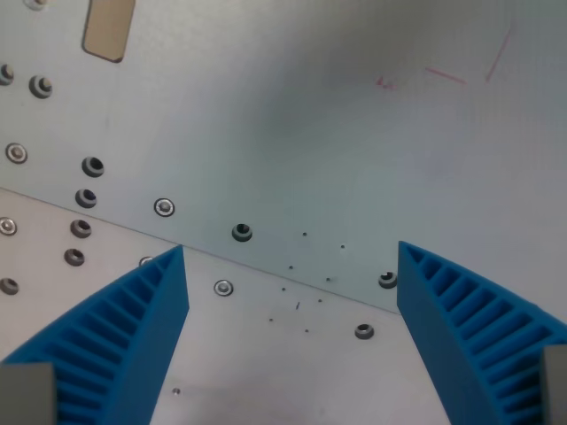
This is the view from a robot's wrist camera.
[request] What's the distance from my viewpoint to pixel column 132, row 209? (Unit: meters)
[reply] I'd say 0.460 m.
[request] Please report the distance between the lens and pixel column 27, row 172. (Unit: meters)
[reply] The camera is 0.448 m from pixel column 27, row 172.
[request] I need to know: is pixel column 21, row 81 over 0.2 m from the camera?
[reply] Yes.
